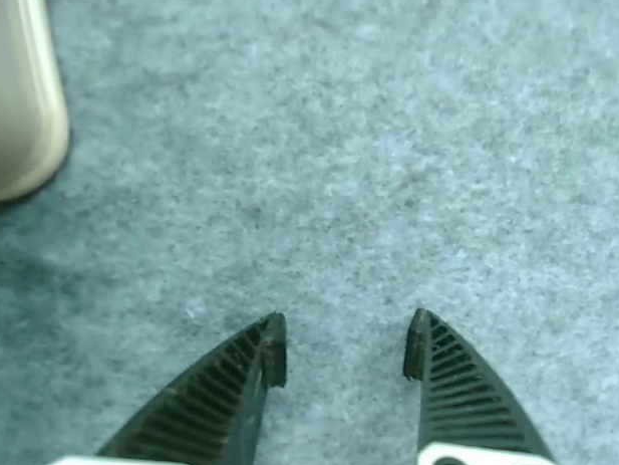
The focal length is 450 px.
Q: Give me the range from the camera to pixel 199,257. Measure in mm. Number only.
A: 125
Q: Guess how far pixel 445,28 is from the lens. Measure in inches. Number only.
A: 5.2
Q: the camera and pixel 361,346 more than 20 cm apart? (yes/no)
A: no
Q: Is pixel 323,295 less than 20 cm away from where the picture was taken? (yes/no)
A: yes
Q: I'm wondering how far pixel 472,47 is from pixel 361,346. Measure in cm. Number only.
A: 9.3
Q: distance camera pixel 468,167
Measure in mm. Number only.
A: 131
